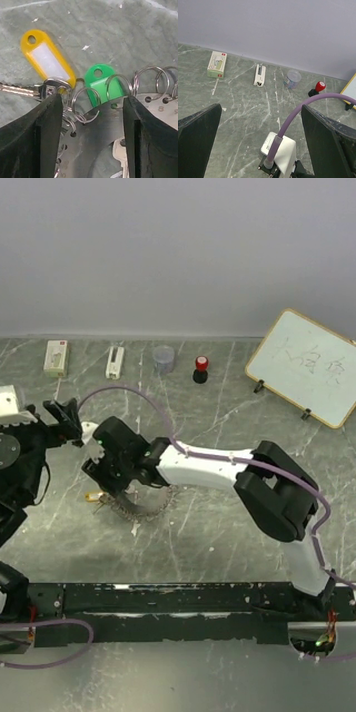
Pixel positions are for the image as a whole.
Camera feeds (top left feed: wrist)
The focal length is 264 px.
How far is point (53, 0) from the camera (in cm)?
17.4
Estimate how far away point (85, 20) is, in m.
0.175
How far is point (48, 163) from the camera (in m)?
0.108
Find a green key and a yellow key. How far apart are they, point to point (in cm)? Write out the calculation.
Green key: pixel (99, 82), depth ~ 17.8 cm
Yellow key: pixel (46, 57), depth ~ 17.7 cm
Difference in the image plane ~ 3.9 cm
Depth difference = 17.8 - 17.7 = 0.1 cm
Total distance = sqrt(difference in the image plane**2 + depth difference**2) = sqrt(3.9**2 + 0.1**2) = 3.9 cm
